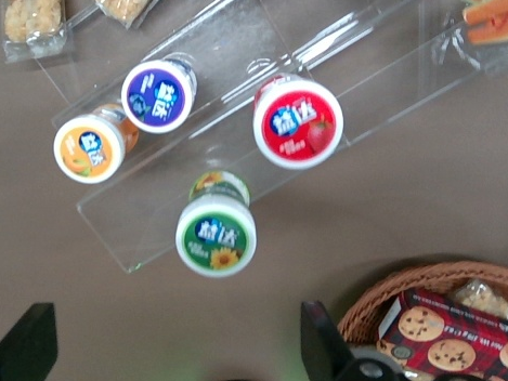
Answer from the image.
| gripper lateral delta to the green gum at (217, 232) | Right: 15 mm |
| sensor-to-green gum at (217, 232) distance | 278 mm |
